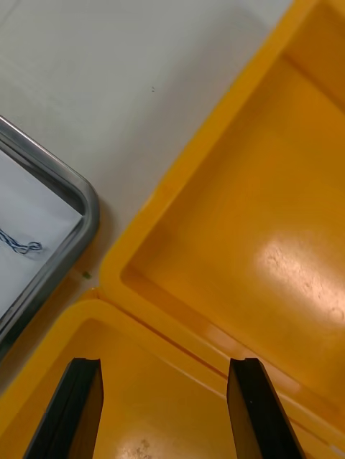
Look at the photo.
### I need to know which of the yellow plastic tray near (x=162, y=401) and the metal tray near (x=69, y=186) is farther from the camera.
the yellow plastic tray

